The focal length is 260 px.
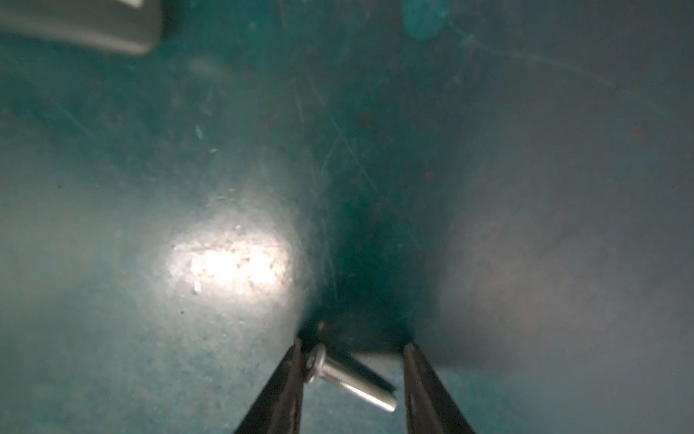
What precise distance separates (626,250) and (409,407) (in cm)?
8.3

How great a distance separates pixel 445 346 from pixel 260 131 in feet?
0.301

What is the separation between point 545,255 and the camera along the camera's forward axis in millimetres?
84

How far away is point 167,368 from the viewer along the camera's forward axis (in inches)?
4.08

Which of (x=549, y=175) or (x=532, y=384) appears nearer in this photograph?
(x=549, y=175)

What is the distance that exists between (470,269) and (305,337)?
6.1 cm

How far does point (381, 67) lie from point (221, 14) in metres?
0.042

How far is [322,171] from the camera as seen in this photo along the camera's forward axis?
0.253 feet

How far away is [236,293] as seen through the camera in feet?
0.300

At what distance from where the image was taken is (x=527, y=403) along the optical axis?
10.5 cm

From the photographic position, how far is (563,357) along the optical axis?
3.82 inches

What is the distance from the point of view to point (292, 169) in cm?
7.7

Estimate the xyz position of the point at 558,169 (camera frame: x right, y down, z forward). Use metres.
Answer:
(0.061, -0.013, 0.075)

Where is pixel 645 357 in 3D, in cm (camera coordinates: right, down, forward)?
(10.9, 4.8, 9.6)

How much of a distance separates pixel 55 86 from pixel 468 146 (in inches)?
4.50

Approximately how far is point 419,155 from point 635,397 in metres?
0.126

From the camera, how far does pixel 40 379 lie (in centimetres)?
10.7

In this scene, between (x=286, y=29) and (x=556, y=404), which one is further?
(x=556, y=404)

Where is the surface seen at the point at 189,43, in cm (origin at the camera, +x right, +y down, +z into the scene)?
(-4.0, -4.2, 6.8)

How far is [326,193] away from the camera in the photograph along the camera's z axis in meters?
0.079
